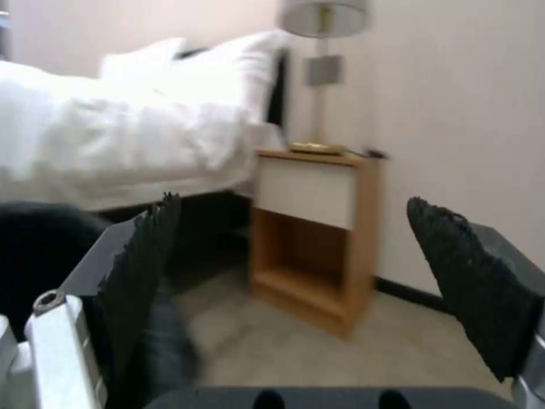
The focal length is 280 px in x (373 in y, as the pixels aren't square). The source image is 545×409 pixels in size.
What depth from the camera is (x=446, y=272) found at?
0.327ft

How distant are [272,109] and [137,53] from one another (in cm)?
98.8

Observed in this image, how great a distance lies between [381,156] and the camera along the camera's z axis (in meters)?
1.046

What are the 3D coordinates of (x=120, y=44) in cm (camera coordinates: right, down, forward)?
(-114.7, -90.5, 209.6)

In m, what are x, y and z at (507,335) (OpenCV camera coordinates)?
(0.065, 0.027, 0.077)

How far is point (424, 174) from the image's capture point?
3.582 ft

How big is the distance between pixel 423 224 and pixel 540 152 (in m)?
1.136

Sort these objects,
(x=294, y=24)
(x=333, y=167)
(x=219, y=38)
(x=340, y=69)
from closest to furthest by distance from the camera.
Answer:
(x=333, y=167), (x=294, y=24), (x=340, y=69), (x=219, y=38)

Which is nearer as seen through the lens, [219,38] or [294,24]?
[294,24]

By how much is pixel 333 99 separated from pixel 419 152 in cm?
40.8

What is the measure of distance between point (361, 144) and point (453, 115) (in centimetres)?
34.5

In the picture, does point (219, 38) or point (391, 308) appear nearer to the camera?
point (391, 308)

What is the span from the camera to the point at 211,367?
77.8cm

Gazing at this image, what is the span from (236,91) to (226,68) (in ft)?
0.383

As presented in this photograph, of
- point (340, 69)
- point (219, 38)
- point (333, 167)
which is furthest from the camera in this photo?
point (219, 38)

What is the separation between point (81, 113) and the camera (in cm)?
61.0

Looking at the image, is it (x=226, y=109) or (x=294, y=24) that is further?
(x=294, y=24)

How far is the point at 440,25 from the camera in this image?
103.7cm

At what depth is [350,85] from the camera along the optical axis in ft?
4.050

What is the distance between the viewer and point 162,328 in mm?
194

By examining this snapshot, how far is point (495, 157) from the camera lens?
3.165 ft

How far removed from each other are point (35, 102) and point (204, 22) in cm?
129.5

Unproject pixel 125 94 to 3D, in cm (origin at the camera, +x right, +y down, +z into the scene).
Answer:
(-38.6, -21.7, 72.9)
